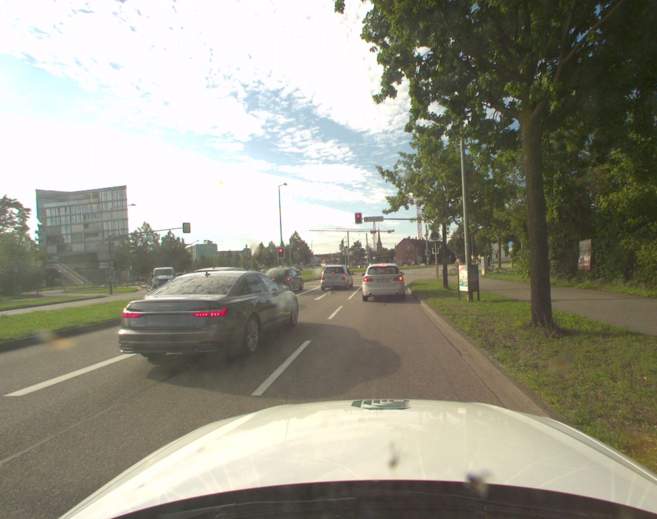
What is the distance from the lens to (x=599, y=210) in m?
10.1

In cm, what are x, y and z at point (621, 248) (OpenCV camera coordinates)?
(966, -38, 1046)

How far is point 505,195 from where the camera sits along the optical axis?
42.0 feet

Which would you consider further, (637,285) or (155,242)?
(155,242)

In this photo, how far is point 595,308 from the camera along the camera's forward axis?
25.7ft

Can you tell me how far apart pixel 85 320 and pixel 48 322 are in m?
0.75

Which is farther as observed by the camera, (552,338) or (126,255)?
(126,255)

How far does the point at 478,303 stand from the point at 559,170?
4589 millimetres

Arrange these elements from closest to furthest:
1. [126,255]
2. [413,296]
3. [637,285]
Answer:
1. [637,285]
2. [413,296]
3. [126,255]

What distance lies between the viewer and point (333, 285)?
2163 cm

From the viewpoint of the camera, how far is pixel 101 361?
6.32 m

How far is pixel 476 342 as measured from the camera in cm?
579

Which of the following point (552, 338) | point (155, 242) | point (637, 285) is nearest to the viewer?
point (552, 338)

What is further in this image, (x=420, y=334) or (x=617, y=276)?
(x=617, y=276)

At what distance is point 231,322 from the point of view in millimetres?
5662

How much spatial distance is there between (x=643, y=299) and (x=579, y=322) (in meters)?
4.02

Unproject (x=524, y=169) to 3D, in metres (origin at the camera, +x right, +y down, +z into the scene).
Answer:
(3.65, -1.64, 6.16)

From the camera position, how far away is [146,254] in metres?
81.2

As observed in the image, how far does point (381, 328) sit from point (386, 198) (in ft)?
36.4

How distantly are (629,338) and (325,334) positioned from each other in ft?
18.4

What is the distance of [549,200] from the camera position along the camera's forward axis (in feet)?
25.8

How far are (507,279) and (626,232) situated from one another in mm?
9595

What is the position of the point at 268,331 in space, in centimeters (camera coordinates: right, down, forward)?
(-122, 153, 787)
